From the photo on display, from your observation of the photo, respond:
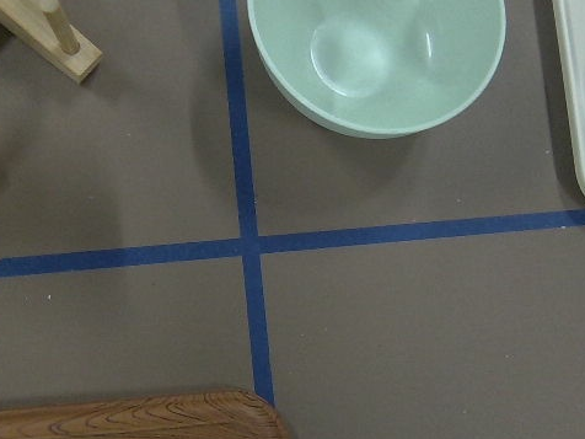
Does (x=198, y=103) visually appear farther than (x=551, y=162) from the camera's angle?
No

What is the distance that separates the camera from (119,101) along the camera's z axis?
12.69 inches

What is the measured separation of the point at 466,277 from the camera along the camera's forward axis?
0.334 meters

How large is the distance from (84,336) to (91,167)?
0.299 ft

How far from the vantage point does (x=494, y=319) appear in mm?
333

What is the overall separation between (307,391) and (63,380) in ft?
0.424

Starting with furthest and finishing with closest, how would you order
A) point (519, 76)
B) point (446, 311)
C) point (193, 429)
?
point (519, 76) > point (446, 311) > point (193, 429)

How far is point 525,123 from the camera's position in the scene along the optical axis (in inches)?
13.90

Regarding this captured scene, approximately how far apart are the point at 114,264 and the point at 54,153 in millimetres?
70

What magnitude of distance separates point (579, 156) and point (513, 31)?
0.291 feet

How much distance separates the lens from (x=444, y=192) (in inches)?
13.40

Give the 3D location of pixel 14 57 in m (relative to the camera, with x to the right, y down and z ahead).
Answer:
(-0.153, -0.089, 0.317)

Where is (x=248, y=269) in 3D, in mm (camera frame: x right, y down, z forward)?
(-24, 28, 318)

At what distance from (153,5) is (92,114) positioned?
7.2 cm

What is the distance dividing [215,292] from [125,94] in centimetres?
12.2

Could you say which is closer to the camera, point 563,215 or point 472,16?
point 472,16

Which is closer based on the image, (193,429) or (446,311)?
(193,429)

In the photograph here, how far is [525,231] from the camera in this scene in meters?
0.344

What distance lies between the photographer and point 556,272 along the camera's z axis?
0.342 metres

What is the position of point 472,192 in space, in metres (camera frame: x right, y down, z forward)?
(0.108, -0.016, 0.343)

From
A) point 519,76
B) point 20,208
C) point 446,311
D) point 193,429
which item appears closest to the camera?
point 193,429

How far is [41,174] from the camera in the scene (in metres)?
0.311

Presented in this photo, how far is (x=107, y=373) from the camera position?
0.982 ft
